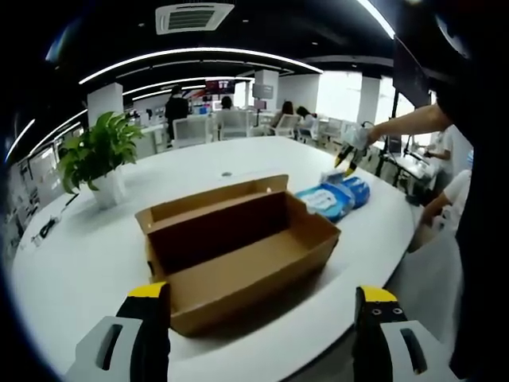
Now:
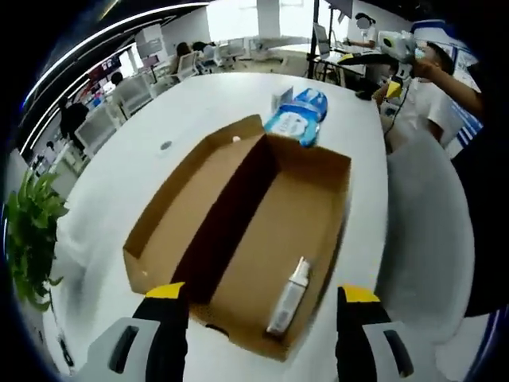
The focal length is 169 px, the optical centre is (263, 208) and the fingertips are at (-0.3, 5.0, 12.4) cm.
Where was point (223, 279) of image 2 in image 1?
[191, 267]
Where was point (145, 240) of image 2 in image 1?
[166, 216]
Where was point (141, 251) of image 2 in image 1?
[159, 220]
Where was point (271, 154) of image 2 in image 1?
[285, 210]
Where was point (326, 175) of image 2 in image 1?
[312, 237]
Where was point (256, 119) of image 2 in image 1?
[285, 179]
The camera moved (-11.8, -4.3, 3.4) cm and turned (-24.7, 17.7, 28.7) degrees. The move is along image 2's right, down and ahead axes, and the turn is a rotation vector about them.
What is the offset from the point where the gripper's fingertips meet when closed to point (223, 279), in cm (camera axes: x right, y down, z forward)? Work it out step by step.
In image 1: (191, 267)
Lens distortion: noticeable, but triangulation still works here
With the camera's turn undone = (191, 267) rotated by (24.7, -17.7, -28.7) degrees = (156, 240)
Parallax in x = 156 - 223 = -67 px
Pixels from centre = 156 - 263 = -107 px
Depth = (focal length * move right - pixels from centre * move ahead) / parallax = (169 * (-11.8) - (-107) * 3.4) / (-67) = (-1994.2 - (-363.8)) / (-67) = -1630.4 / (-67) = 24.3 cm
Right of the camera ~ -6.3 cm
Down from the camera ~ 11.0 cm
Offset = (right, down, depth) - fingertips = (-6.3, 11.0, 24.3) - (-0.3, 5.0, 12.4) = (-6.0, 6.0, 11.9) cm
Between the fingers? no
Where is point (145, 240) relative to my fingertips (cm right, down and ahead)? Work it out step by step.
In image 1: (166, 216)
Lens distortion: too large to triangulate
Depth ~ 26.0 cm
Right of the camera ~ -22.1 cm
Down from the camera ~ 6.0 cm
Offset = (right, down, depth) - fingertips = (-22.1, 6.0, 26.0) - (-0.3, 5.0, 12.4) = (-21.8, 1.0, 13.6) cm
Between the fingers? no
